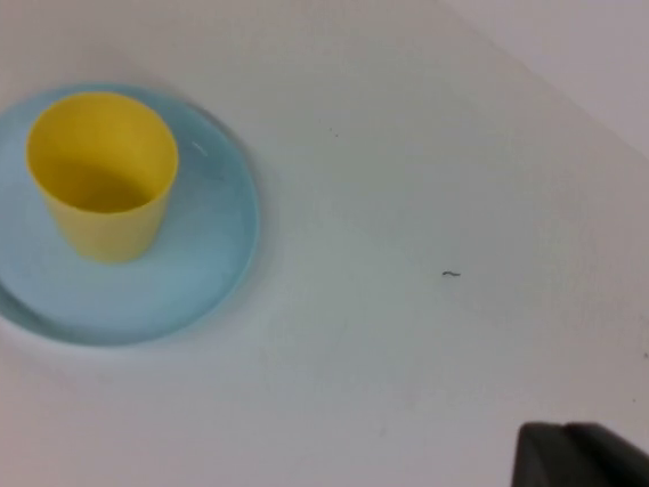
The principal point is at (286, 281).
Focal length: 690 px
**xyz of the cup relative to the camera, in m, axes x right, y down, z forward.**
-0.116, -0.082, 0.435

